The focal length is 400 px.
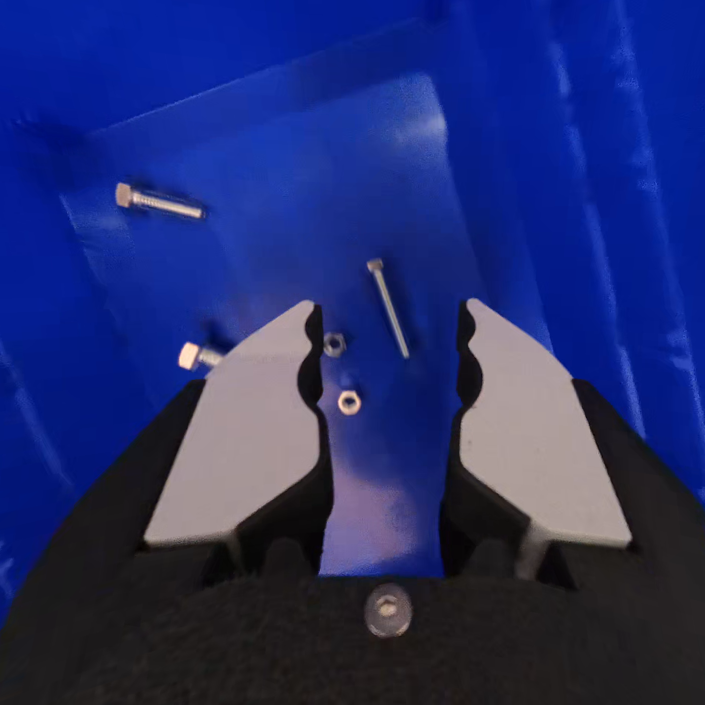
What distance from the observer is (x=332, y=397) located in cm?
18.8

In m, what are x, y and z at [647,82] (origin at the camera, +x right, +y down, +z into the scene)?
(0.066, -0.061, 0.079)

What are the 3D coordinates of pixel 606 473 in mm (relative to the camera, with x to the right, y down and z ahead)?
(45, 21, 67)

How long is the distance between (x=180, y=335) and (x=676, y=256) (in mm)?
186

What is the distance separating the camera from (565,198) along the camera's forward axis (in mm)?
123

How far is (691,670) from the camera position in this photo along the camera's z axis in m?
0.045

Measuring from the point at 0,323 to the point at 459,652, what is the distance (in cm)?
16.7

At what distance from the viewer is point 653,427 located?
11.9 centimetres

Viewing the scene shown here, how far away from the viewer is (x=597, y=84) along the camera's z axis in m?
0.093

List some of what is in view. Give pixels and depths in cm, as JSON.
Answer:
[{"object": "thick hex bolt", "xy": [158, 203], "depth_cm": 16.7}, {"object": "short hex bolt", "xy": [200, 356], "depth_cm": 17.5}, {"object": "long thin bolt", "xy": [388, 308], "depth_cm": 17.0}, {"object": "blue bin", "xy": [612, 219], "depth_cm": 10.4}]

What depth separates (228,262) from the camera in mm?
178

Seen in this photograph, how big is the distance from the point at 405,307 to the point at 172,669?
0.145 metres

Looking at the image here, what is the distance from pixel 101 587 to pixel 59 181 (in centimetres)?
17.9

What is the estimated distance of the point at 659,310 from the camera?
0.099m

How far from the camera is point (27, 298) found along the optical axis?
0.509ft
